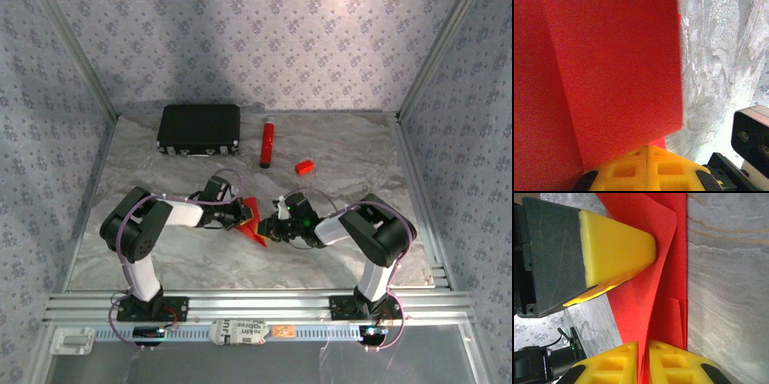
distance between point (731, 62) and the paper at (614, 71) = 18.4 cm
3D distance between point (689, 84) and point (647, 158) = 6.9 cm
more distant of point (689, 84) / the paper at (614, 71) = point (689, 84)
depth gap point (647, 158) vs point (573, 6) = 3.0 cm
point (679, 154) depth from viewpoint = 14.8 cm
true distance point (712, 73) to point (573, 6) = 13.6 cm
